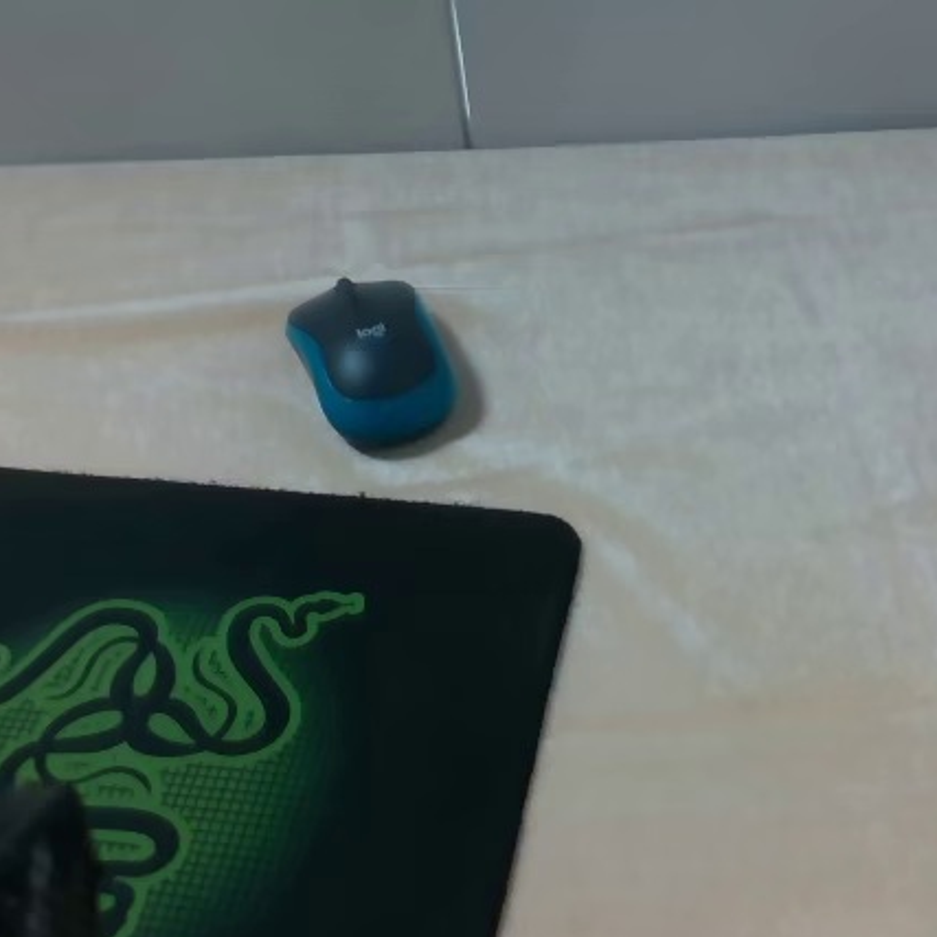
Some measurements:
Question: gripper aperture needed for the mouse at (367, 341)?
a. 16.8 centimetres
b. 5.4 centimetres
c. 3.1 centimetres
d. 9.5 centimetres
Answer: b.

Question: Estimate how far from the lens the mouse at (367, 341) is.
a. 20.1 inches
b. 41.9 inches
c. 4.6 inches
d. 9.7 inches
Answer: a.

